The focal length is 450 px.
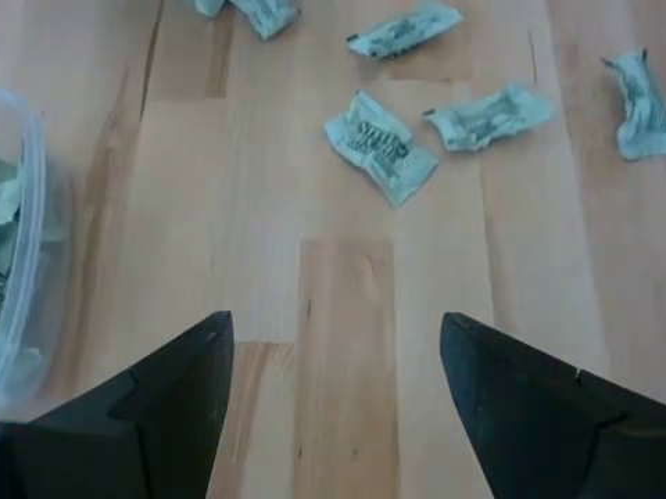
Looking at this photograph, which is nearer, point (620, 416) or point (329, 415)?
point (620, 416)

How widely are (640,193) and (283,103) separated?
180 millimetres

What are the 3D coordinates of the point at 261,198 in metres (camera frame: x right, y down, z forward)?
(-0.035, -0.025, 0.218)

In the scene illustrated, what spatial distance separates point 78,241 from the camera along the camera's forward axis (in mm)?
208

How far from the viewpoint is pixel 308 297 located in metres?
0.202

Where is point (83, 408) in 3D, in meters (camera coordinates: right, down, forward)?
(-0.034, 0.022, 0.059)

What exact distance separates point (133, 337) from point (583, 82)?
259 millimetres

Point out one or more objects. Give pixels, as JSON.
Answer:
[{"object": "clear tub", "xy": [27, 264]}]

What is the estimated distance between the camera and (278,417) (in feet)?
0.608

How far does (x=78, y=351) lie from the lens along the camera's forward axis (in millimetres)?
191

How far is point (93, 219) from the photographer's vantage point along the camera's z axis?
212 mm

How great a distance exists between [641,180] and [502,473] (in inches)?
7.86

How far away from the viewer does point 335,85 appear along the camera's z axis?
240 millimetres

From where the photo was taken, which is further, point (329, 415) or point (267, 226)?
point (267, 226)

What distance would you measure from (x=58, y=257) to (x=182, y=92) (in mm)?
107

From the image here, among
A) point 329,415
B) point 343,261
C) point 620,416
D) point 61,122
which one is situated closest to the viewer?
point 620,416

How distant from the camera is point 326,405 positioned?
0.188 m

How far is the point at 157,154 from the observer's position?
0.224m
